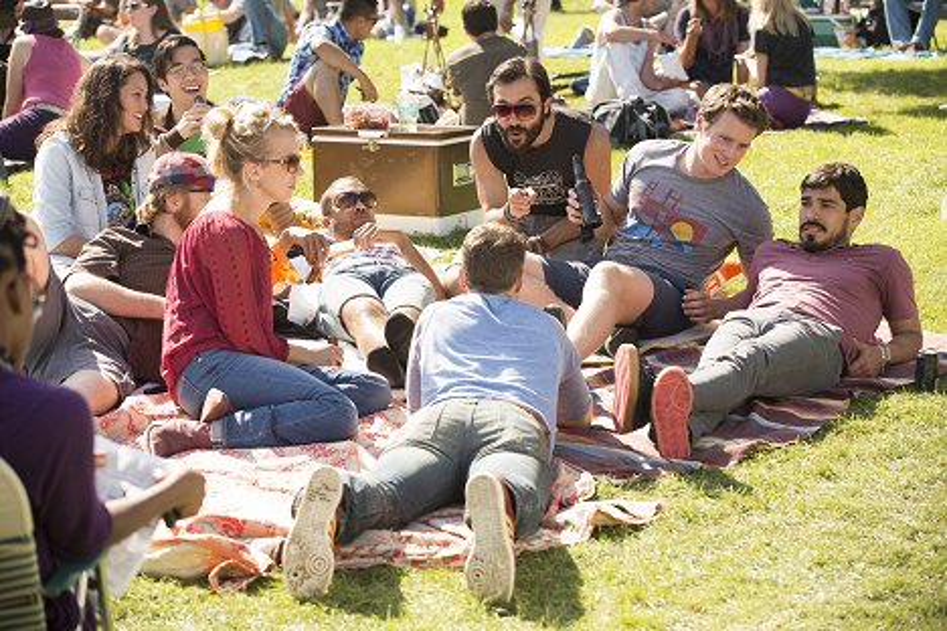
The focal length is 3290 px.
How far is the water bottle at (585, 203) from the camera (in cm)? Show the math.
Opposite edges: (578, 154), (592, 238)
True span ≈ 37.1 cm
Span in pixels = sqrt((592 - 578)^2 + (238 - 154)^2) = 85 px
Depth = focal length * true span / span in pixels = 3290 * 37.1 / 85 = 1436.0 cm
